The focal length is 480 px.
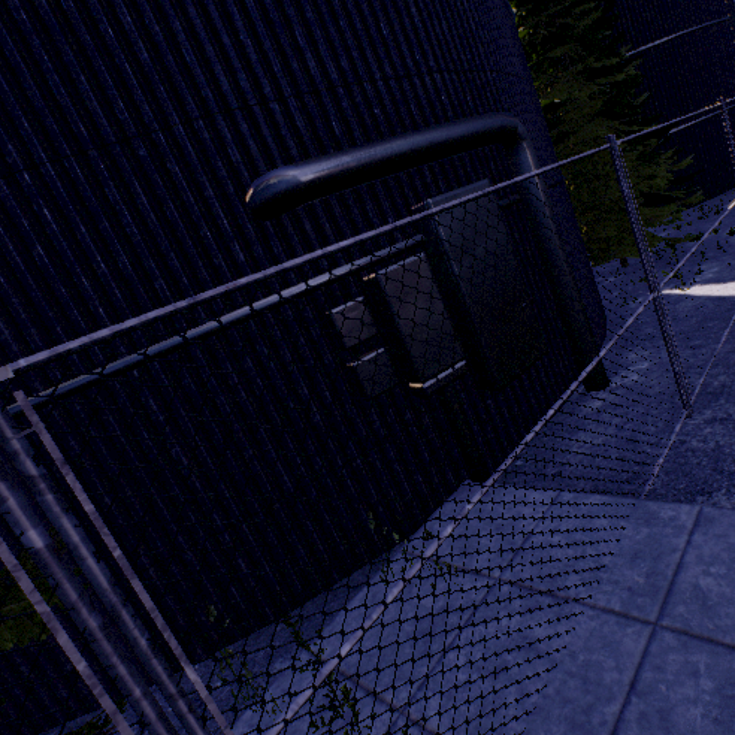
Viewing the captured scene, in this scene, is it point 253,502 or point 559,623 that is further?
point 253,502

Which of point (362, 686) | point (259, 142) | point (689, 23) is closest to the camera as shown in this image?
point (362, 686)

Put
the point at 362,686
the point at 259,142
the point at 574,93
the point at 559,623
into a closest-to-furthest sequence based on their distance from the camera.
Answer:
the point at 559,623 → the point at 362,686 → the point at 259,142 → the point at 574,93

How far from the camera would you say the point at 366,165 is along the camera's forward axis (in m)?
4.56

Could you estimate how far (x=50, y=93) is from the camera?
4.05 metres

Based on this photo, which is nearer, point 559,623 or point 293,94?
point 559,623

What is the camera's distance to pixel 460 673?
10.9ft

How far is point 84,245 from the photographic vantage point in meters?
4.21

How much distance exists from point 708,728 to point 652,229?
1822cm

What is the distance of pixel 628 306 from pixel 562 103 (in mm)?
5904

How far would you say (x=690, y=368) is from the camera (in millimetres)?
6141

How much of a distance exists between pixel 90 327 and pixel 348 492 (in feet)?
9.39

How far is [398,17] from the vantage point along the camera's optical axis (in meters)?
5.35

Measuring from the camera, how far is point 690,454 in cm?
455

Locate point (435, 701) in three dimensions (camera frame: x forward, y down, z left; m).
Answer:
(3.21, 2.22, -0.46)

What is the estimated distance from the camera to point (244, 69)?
4.50 m

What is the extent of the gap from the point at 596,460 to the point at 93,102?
5.91 metres

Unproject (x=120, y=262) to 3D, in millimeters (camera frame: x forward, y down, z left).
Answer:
(4299, -921, 2129)

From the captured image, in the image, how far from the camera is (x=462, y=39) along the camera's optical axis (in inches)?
240

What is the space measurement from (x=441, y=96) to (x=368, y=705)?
6.15 meters

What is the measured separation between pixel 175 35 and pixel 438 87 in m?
2.92

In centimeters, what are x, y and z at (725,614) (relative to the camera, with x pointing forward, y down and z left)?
(284, 153, -222)

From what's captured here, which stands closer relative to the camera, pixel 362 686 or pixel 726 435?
pixel 362 686
